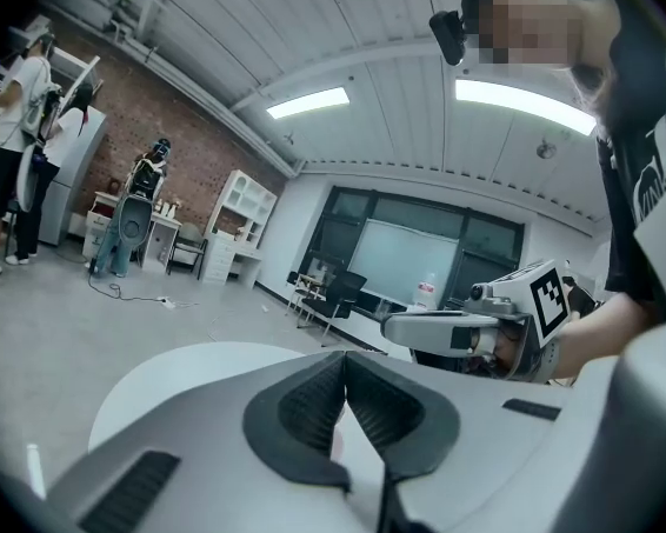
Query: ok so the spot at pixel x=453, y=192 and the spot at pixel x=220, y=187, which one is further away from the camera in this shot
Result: The spot at pixel x=220, y=187.
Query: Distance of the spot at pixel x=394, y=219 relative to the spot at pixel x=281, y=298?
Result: 2.51 metres.
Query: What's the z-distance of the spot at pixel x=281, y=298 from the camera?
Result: 3.25 metres.
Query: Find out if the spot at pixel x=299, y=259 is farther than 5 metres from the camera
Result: No.
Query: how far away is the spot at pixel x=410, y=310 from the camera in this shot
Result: 2.02 metres.
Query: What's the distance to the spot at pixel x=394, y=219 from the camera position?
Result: 2.98 metres.
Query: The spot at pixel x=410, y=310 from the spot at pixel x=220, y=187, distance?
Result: 3.58 metres.
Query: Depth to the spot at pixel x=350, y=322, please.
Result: 2.69 metres.
